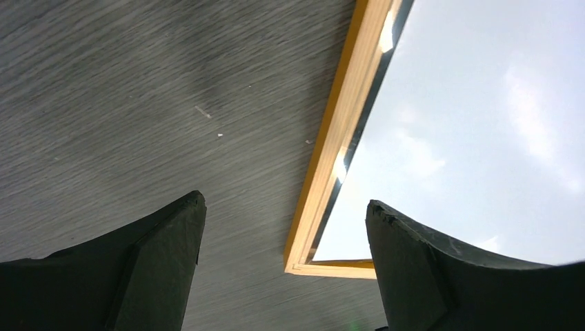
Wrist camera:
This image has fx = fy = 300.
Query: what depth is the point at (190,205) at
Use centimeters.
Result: Roughly 12 cm.
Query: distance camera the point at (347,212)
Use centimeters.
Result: Its depth is about 23 cm.
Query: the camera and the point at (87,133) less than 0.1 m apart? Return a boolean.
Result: false
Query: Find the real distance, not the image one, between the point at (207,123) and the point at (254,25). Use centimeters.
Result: 6 cm or so.
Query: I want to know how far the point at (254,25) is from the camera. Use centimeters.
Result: 15 cm, roughly.
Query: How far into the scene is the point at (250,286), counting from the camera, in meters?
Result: The point at (250,286) sits about 0.29 m away.
